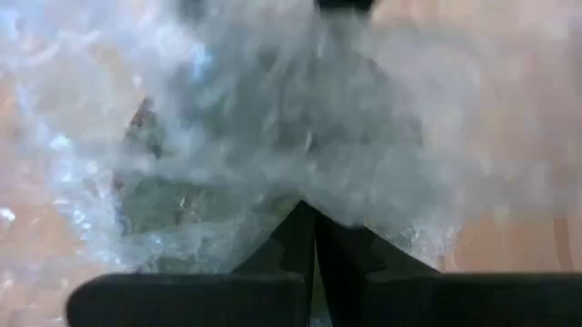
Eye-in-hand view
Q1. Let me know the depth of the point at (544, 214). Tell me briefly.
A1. 0.22 metres or so.

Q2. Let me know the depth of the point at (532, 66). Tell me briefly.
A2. 0.25 metres or so.

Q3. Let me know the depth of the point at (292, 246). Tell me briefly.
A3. 0.07 metres or so.

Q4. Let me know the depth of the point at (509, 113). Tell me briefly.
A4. 0.24 metres or so.

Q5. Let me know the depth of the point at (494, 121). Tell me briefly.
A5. 0.24 metres or so.

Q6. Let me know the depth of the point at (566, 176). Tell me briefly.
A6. 0.23 metres or so.

